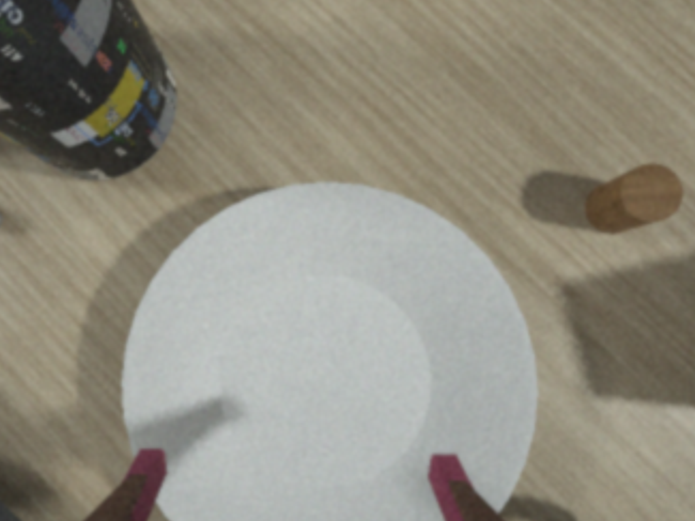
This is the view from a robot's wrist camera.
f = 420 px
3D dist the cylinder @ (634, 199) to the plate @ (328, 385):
14.2 centimetres.
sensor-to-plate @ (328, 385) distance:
18.2 centimetres.
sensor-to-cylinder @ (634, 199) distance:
18.6 centimetres.
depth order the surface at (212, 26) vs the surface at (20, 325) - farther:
The surface at (212, 26).
